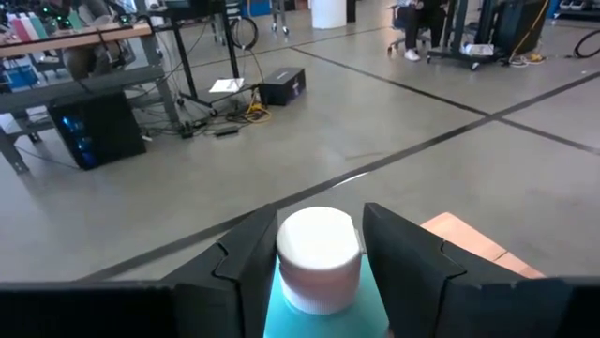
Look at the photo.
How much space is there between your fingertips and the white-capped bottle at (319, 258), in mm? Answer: roughly 22 mm
